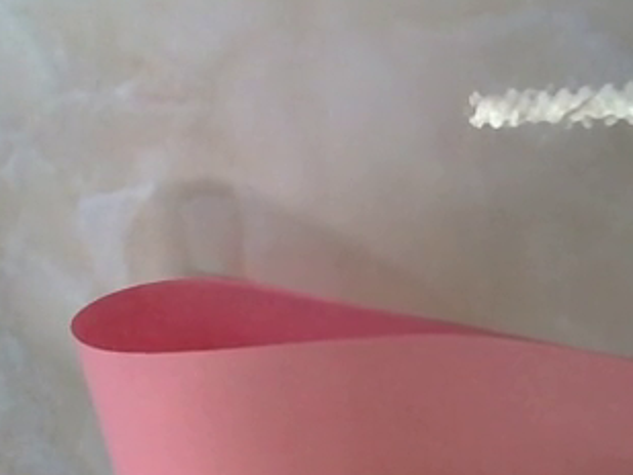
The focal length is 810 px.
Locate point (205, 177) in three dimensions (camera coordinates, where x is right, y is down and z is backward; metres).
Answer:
(-0.013, -0.007, -0.097)

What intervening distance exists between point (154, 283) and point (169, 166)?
1.5cm

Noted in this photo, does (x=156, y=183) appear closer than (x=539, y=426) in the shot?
No

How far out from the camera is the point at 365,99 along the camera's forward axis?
76 mm

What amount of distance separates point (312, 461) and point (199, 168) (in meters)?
0.036

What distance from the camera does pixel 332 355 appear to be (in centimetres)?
8.1

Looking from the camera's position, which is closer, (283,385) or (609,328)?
(609,328)

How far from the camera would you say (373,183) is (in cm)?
7.8

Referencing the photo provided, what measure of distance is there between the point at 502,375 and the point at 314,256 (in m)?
0.026

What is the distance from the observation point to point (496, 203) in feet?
0.224

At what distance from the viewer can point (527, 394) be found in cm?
6.7

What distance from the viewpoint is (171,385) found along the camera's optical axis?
9.9 cm

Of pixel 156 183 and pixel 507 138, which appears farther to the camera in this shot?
pixel 156 183

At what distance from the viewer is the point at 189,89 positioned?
0.095m

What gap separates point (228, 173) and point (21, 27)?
0.046m

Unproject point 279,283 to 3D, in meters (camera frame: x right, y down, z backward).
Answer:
(-0.004, 0.005, -0.092)

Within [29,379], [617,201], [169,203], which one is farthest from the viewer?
[29,379]

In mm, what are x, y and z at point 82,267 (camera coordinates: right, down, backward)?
(-35, 5, -125)

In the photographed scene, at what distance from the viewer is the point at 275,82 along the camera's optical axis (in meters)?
0.085

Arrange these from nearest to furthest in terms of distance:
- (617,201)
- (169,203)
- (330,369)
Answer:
(617,201) < (330,369) < (169,203)

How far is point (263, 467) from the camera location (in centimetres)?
9.3
